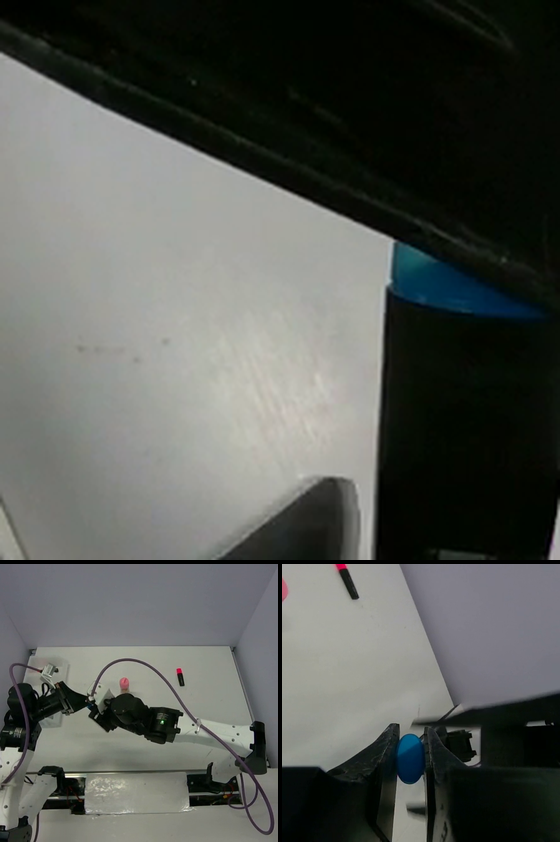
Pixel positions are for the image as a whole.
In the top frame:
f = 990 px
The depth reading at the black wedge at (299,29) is 11.9 cm.
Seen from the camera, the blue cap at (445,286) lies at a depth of 13.3 cm.
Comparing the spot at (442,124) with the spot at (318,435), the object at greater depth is the spot at (318,435).
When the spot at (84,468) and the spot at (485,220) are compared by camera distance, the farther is the spot at (84,468).
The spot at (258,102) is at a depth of 11.9 cm.
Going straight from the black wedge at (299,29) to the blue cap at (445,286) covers 3.8 cm.
